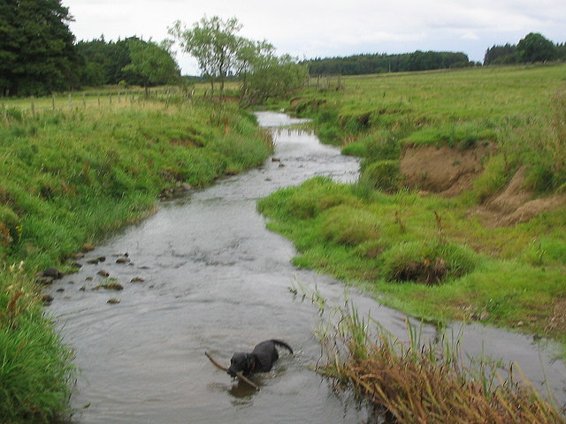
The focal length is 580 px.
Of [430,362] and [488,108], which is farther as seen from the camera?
[488,108]

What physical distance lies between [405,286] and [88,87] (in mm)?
69669

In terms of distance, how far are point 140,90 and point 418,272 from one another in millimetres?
58020

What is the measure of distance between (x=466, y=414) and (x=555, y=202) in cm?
972

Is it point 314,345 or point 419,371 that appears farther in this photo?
point 314,345

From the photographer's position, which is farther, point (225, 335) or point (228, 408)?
point (225, 335)

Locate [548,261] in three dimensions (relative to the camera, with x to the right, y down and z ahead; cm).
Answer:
(533, 100, 1169)

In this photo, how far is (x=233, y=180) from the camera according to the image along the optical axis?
25219mm

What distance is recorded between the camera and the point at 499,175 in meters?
17.2

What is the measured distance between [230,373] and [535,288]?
5953 mm

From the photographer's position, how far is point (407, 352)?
276 inches

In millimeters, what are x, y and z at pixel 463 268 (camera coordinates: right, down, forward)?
(3716, 1154, 11969)

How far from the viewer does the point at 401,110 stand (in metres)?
32.6

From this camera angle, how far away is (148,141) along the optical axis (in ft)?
84.0

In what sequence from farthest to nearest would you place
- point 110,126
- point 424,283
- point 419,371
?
point 110,126
point 424,283
point 419,371

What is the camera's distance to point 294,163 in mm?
28859

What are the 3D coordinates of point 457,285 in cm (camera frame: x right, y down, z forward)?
(339, 143, 1129)

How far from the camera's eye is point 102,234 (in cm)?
1648

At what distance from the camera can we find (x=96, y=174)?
20.0 m

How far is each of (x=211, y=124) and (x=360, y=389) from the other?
27.0 m

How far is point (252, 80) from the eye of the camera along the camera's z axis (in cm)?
5028

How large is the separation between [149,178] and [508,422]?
18539 mm

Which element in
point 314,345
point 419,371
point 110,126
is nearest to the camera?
point 419,371
